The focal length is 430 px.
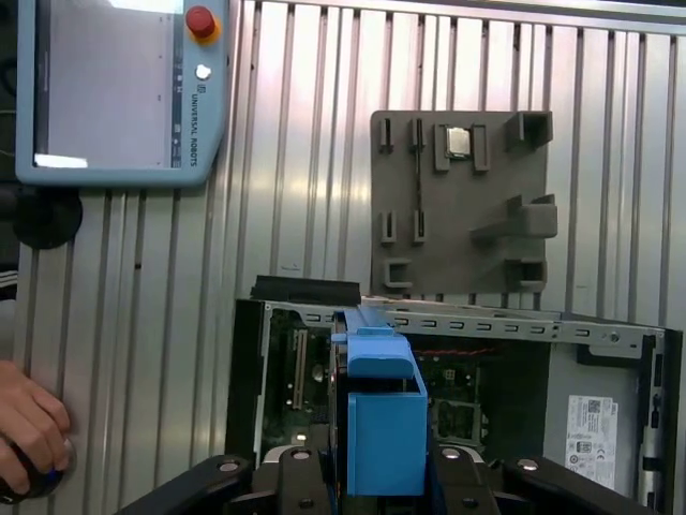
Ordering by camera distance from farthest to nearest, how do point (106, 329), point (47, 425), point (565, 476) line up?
1. point (106, 329)
2. point (47, 425)
3. point (565, 476)

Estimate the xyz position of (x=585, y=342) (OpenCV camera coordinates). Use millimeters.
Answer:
(197, 65, 339)

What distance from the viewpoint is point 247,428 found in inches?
12.81

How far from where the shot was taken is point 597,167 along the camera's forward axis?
0.521 m

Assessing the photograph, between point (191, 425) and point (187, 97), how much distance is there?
375mm

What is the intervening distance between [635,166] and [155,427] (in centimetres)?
66.2

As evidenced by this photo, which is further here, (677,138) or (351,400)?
(677,138)

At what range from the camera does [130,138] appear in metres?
0.470

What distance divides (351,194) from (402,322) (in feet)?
0.727

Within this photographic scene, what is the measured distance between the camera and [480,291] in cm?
50.6

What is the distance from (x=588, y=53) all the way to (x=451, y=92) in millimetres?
181

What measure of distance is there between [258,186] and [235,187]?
0.028 metres

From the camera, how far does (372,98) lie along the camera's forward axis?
514 mm

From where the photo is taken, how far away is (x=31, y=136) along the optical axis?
1.519ft

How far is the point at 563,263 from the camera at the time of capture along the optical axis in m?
0.516

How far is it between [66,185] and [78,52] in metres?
0.150

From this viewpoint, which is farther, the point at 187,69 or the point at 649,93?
the point at 649,93

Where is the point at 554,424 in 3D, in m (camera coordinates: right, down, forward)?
(0.178, 0.134, 0.350)

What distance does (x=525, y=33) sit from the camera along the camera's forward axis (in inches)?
20.56

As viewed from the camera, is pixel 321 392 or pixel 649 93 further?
pixel 649 93

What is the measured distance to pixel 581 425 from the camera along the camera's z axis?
1.149ft

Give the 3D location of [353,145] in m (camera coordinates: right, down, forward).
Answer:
(0.015, -0.140, 0.511)

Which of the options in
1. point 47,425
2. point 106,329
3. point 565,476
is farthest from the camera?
point 106,329
